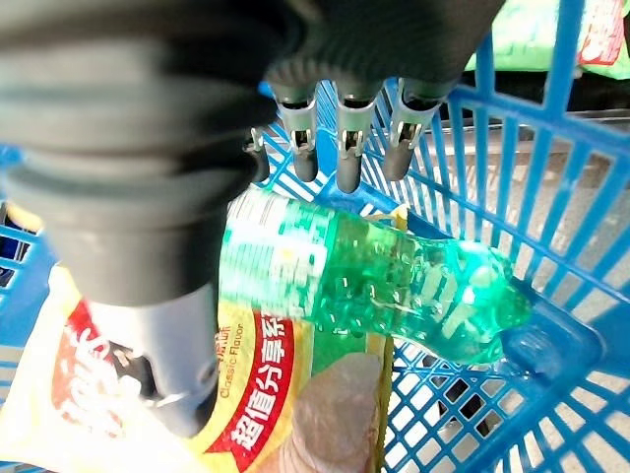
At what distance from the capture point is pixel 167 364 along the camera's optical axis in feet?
0.213

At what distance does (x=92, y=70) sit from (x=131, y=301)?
36 millimetres

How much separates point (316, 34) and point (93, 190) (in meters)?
0.045

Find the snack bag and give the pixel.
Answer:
(266, 395)

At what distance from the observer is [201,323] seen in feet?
0.208

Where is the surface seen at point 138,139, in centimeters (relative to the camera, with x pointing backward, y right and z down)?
(-4.1, -2.1, -1.5)

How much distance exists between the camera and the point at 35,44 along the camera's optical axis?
0.031 metres

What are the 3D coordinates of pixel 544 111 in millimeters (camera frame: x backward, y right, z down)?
(-79, 62, -36)

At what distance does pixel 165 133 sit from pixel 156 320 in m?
0.035

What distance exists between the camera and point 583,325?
0.137 meters

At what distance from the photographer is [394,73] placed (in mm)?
73

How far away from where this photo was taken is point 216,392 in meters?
0.076

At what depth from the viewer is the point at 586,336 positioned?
0.468 feet

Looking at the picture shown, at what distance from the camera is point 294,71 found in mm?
69

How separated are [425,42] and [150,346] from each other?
8.2 cm

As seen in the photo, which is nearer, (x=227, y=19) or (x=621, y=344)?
(x=227, y=19)

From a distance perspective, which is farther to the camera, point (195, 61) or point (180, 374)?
point (180, 374)

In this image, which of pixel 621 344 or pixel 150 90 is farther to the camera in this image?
pixel 621 344

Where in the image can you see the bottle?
(375, 276)
